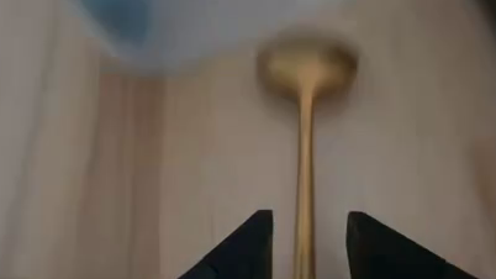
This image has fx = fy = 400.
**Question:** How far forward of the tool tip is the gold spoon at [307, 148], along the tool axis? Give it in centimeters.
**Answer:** 4.6 cm

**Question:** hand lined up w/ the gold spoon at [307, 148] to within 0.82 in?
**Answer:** yep

